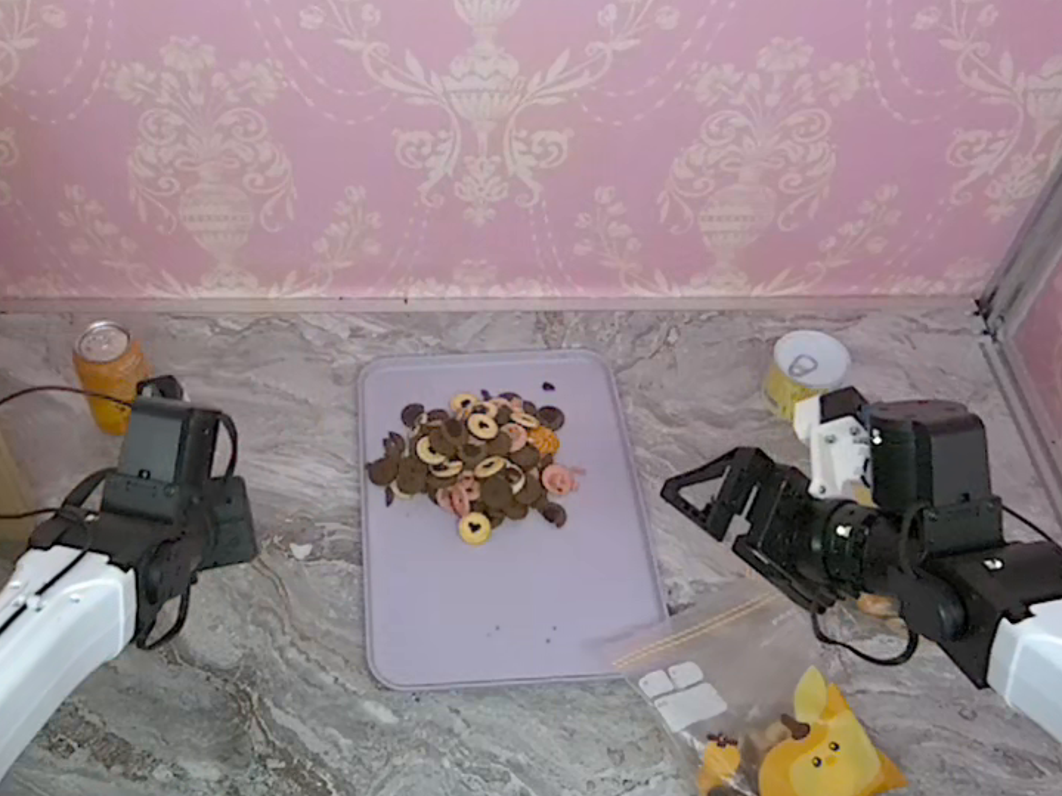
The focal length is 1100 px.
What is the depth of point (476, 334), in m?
1.213
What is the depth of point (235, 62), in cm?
103.2
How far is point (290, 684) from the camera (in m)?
0.951
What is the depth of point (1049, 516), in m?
1.065
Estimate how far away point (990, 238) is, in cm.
119.4
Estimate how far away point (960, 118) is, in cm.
107.7
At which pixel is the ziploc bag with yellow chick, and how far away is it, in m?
(776, 783), 0.839 m
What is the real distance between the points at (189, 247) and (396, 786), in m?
0.619
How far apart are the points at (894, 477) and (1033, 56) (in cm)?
58.5
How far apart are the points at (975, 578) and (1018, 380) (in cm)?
73.7
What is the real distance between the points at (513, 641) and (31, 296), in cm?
69.4
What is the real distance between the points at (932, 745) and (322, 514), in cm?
57.0
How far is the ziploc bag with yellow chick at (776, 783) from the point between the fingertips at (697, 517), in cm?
21.2
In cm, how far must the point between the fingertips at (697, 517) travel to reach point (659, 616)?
16.5
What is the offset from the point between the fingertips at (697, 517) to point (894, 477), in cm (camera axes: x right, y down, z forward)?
7.5, -4.1, -17.4
